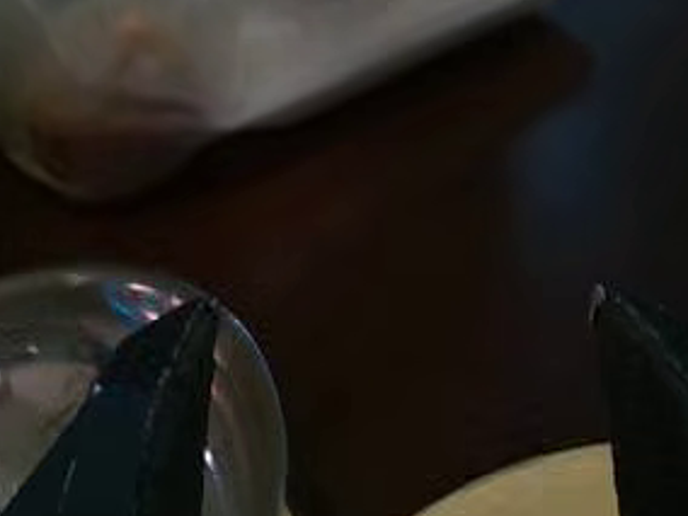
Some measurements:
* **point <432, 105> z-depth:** 425mm
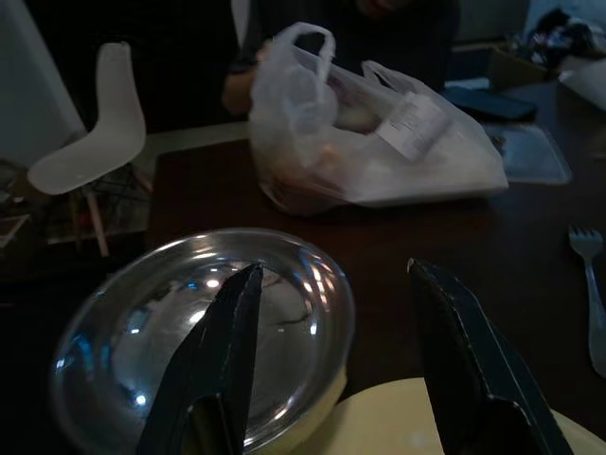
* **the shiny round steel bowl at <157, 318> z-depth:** 249mm
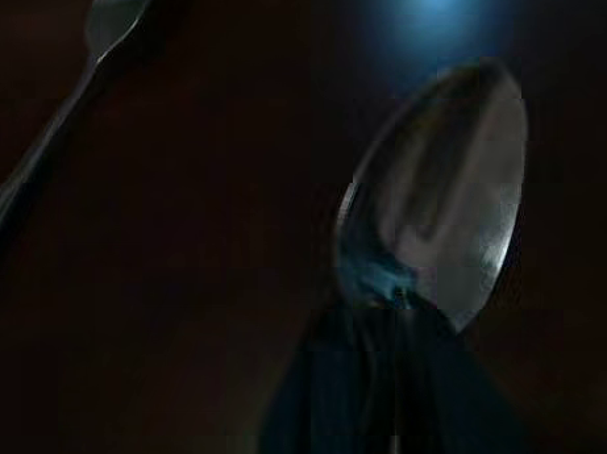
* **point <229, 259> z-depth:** 125mm
